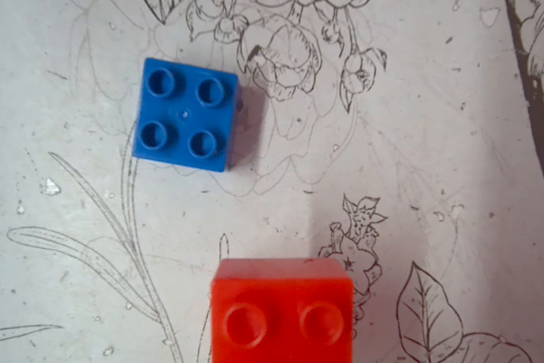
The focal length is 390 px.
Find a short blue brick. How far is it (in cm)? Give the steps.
Position in the image: (189, 97)
Endpoints: (139, 108), (233, 122)
Size in the image = sqrt((233 - 139)**2 + (122 - 108)**2) = 95 px
Actual size ~ 3.1 cm
Distance = focal length * actual size / size in the image = 390 * 3.1 / 95 = 12.7 cm
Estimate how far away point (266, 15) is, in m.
0.146
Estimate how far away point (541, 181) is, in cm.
15.4
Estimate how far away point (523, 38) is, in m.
0.150
